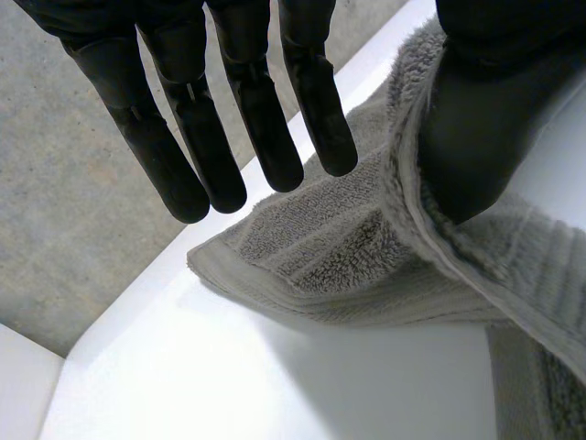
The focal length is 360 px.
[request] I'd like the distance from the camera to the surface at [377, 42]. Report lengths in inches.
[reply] ~24.5 inches
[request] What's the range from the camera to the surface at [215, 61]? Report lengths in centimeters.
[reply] ~57.9 centimeters
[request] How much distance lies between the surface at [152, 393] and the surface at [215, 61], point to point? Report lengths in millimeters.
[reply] ~492 millimeters
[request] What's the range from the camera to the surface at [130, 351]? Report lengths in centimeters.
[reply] ~38.7 centimeters
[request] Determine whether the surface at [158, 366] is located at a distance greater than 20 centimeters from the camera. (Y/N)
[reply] Y
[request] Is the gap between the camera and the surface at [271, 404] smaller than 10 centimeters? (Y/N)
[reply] N
